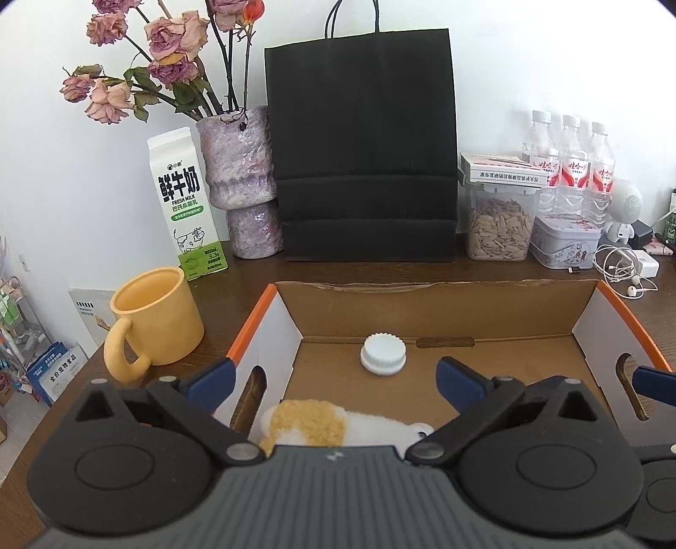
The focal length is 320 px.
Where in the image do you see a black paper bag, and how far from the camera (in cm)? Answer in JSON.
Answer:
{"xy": [363, 148], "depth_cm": 39.0}

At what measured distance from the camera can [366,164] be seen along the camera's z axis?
400mm

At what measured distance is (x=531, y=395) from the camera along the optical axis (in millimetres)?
80

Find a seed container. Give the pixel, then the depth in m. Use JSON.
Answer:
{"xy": [501, 224], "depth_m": 0.393}

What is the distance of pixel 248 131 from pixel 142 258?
1.665ft

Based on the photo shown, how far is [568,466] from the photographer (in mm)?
43

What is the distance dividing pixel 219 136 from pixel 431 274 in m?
0.358

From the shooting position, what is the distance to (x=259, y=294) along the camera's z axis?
1.358 feet

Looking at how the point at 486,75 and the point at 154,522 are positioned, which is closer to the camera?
the point at 154,522

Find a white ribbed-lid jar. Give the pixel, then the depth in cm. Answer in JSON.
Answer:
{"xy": [383, 354], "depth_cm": 27.1}

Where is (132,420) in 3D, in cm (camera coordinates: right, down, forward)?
(-5.1, 3.5, 6.2)

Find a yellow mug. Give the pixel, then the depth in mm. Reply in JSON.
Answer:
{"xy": [156, 317], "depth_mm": 279}

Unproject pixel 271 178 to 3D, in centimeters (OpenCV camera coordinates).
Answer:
(-9.7, -15.6, 45.0)

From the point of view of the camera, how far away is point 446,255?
43.5 centimetres

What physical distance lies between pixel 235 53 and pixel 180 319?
0.443 metres

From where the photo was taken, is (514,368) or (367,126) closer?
(514,368)

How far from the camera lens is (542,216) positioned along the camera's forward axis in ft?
1.347

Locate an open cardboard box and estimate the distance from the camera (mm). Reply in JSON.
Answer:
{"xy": [440, 304], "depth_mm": 275}

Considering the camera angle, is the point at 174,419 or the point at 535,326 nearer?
the point at 174,419

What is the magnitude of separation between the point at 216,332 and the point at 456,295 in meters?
0.266

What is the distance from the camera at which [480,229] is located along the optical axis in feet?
1.332

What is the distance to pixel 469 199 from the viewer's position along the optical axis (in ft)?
1.299

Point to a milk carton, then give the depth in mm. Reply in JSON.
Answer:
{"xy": [186, 203], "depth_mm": 417}
